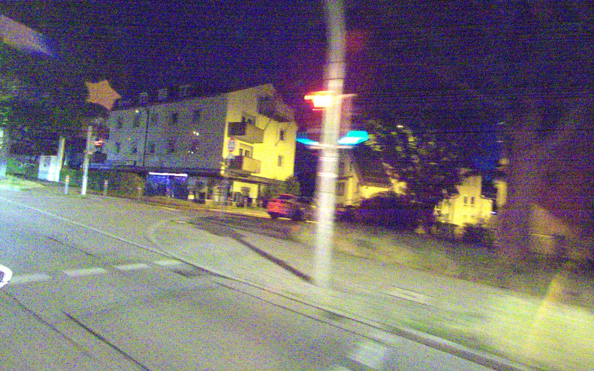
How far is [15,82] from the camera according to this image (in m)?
16.5

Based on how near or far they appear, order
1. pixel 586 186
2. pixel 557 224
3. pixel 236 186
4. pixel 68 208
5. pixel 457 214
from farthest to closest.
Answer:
pixel 457 214 → pixel 236 186 → pixel 557 224 → pixel 586 186 → pixel 68 208

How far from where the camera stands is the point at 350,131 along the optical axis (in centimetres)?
502

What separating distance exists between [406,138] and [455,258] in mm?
10841

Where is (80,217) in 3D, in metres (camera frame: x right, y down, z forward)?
(-6.48, 0.68, 9.10)

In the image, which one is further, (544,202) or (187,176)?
(187,176)

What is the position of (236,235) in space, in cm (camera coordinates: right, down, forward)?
(-181, 116, 891)

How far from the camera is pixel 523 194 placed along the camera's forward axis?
802 centimetres

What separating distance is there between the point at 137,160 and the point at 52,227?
2681cm

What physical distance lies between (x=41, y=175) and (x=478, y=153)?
95.2ft

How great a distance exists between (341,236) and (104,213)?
8.12 meters

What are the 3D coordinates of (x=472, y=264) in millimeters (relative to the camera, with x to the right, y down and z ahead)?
(4483, 1742, 7854)

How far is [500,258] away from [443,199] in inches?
426

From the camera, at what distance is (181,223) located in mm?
9728

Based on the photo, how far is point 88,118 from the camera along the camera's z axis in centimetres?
1706

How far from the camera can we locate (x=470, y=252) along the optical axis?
349 inches

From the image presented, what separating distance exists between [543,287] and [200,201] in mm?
24280

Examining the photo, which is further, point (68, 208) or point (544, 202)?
point (544, 202)

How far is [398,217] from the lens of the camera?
52.5 feet

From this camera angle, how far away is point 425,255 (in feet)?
27.4

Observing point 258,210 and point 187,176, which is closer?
point 258,210

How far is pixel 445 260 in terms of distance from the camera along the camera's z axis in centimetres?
773

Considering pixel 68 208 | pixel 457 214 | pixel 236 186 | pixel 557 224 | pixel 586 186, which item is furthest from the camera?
pixel 457 214
